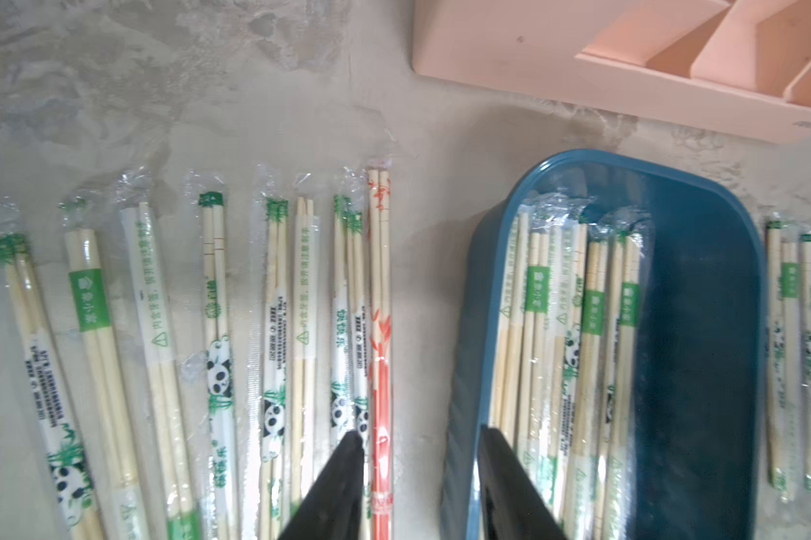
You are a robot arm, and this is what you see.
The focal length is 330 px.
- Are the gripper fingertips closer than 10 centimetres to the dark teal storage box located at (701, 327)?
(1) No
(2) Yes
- 1
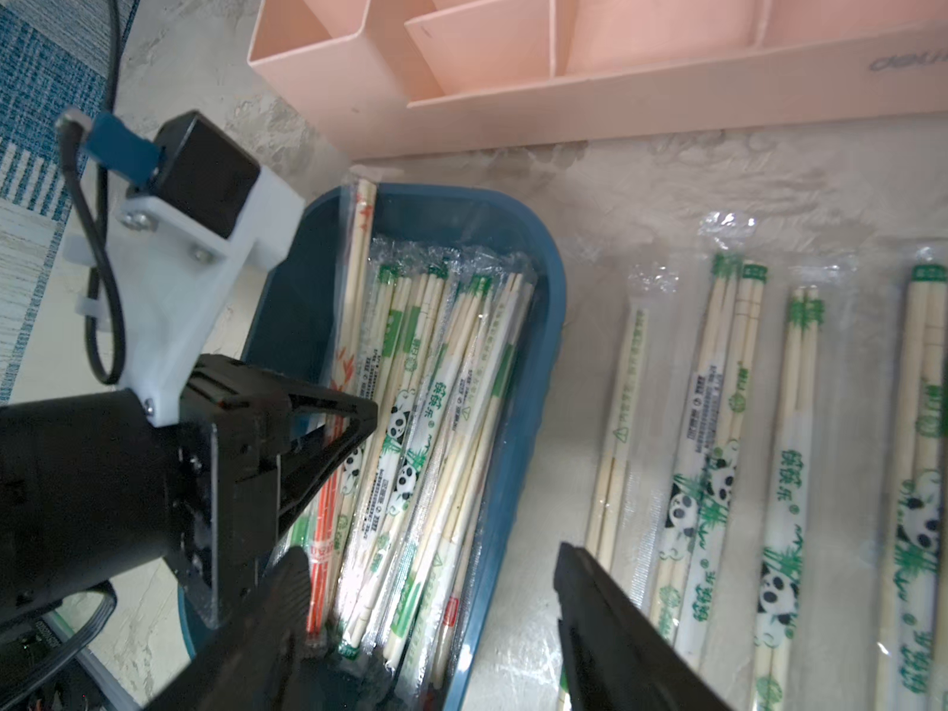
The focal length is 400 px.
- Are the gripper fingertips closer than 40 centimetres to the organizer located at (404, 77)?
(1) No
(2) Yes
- 2
